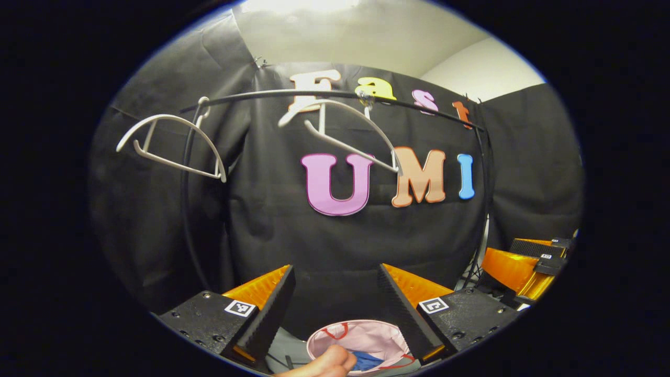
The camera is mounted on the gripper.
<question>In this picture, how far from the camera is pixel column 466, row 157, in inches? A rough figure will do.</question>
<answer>roughly 28in</answer>
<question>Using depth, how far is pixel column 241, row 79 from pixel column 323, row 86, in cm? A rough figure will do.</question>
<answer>roughly 42cm</answer>
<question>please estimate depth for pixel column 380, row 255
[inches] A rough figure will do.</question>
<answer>roughly 26in</answer>
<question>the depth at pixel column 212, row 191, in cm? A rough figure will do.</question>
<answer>roughly 48cm</answer>
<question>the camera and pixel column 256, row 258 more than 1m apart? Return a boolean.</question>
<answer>false</answer>
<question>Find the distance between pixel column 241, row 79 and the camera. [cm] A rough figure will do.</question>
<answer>roughly 53cm</answer>
